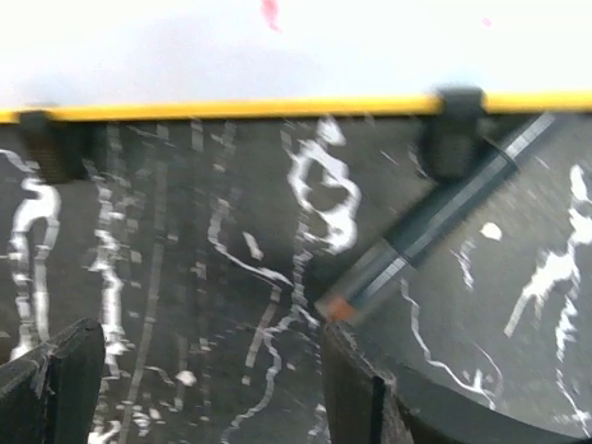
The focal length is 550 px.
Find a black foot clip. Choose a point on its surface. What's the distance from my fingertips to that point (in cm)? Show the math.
Where the fingertips would meet: at (208, 333), depth ≈ 14.9 cm
Black foot clip: at (448, 144), depth ≈ 18.3 cm
Forward = object depth - fingertip depth = 18.3 - 14.9 = 3.4 cm
Right of the fingertips ≈ 7.8 cm
Down from the fingertips ≈ -5.9 cm
Distance = √(forward² + right² + down²) = √(3.4² + 7.8² + (-5.9)²) = 10.4 cm
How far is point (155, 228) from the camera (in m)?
0.235
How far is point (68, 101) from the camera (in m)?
0.205
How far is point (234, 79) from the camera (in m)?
0.184
